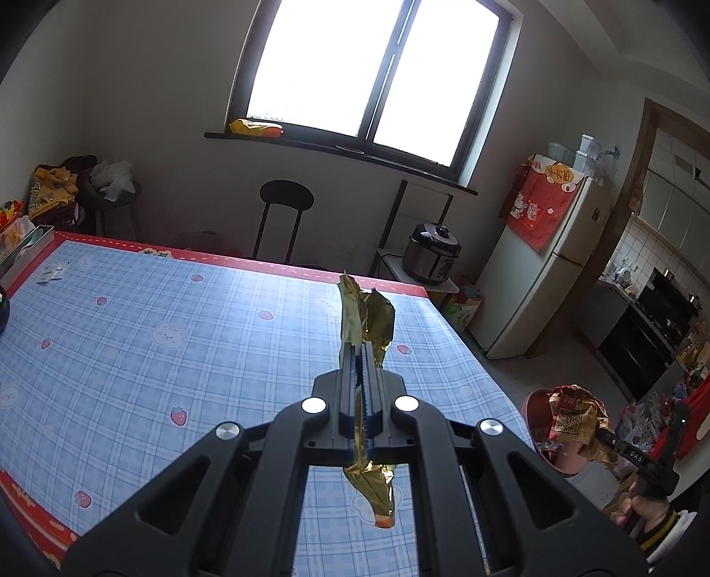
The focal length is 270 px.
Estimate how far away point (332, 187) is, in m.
1.33
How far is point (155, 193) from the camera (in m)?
1.03
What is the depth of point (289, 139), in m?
1.20
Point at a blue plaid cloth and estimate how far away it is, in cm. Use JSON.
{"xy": [141, 349], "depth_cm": 33.0}
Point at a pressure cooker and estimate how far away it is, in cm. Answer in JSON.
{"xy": [432, 251], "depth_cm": 128.8}
